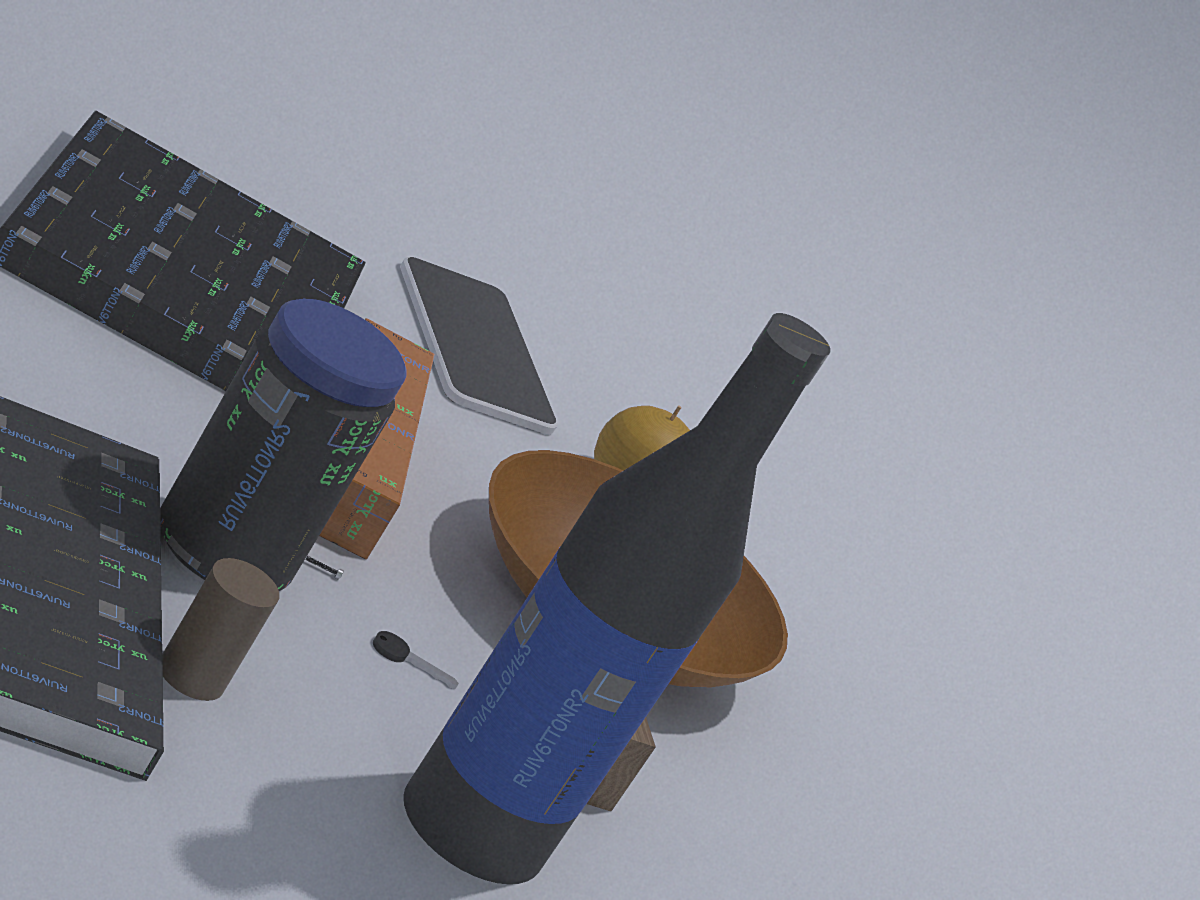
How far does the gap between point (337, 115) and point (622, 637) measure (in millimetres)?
804

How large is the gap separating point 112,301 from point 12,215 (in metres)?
0.073

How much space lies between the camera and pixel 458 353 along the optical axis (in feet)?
5.847

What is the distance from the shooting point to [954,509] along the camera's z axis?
201.1cm

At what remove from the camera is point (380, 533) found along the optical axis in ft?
5.025

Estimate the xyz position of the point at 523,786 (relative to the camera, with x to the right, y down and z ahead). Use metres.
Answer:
(-0.035, 0.154, 1.332)

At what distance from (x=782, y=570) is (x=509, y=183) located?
42.3 centimetres

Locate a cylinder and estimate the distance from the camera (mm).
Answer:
(219,629), 1337 mm

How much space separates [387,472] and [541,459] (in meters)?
0.135

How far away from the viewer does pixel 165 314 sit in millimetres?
1595

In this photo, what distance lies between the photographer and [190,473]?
143.4cm

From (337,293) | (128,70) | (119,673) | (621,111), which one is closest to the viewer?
(119,673)

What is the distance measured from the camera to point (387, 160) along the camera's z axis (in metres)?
1.990

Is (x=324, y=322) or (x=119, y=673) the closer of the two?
(x=119, y=673)

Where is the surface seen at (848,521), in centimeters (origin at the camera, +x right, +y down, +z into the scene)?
(16.3, 4.7, 190.2)

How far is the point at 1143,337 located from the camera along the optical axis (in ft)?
8.347

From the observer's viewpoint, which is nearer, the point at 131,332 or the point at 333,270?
the point at 131,332

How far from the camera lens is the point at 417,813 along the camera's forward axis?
1.362m

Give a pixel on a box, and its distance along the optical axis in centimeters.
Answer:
[166,250], 165.7 centimeters
